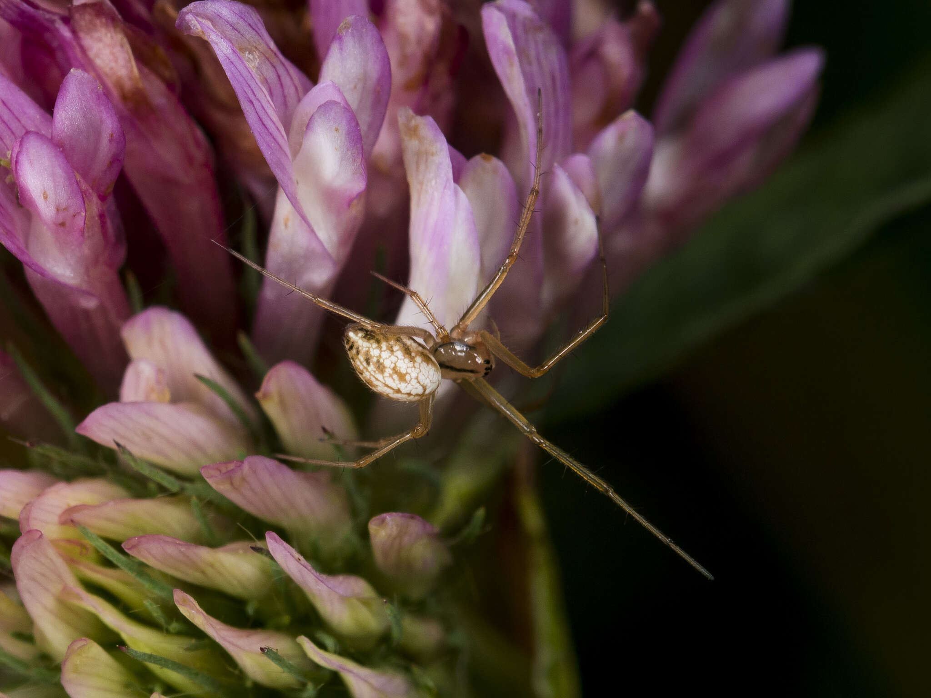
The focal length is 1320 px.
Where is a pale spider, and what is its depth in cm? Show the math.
Location: (456, 360)
Opposite edges: (233, 252), (709, 572)
Size in the image = √((709 − 233)² + (572 − 252)²) = 574 px
True size ≈ 1.5 cm
Distance = focal length × true size ÷ size in the image = 1320 × 1.5 ÷ 574 = 3.4 cm
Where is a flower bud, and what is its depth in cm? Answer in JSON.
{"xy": [408, 551], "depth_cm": 3.3}
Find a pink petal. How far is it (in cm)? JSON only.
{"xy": [437, 226], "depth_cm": 3.2}
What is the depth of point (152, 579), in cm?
3.1
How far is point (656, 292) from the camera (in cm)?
4.5
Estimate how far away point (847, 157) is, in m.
0.043
